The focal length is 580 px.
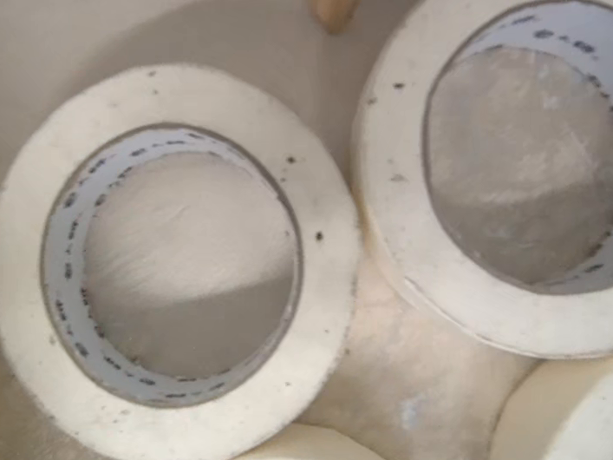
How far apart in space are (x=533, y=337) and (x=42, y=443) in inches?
6.76

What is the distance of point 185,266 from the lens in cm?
21.1

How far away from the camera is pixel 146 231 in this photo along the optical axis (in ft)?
0.691

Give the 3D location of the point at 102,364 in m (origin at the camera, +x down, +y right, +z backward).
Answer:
(0.041, -0.068, -0.184)

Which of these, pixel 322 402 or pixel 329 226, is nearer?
pixel 329 226

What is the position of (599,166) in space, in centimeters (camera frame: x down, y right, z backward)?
(-2.0, 10.1, -22.2)

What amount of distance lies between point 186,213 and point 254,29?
6.7 cm

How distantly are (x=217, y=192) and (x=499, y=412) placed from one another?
12.5cm

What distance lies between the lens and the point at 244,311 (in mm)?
211

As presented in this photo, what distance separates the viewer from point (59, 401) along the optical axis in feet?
0.558

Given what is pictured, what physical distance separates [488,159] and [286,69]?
78 mm

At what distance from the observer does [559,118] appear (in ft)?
0.729

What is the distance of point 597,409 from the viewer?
0.592ft

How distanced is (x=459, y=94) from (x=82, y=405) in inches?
6.41

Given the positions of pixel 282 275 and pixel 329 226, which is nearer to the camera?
pixel 329 226

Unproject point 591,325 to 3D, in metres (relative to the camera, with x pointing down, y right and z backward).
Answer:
(0.026, 0.081, -0.181)

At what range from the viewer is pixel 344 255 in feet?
0.584

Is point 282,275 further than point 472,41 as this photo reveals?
Yes

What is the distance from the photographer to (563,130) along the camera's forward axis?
0.729 feet

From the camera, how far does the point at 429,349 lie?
21.5 cm

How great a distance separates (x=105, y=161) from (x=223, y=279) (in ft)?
0.190
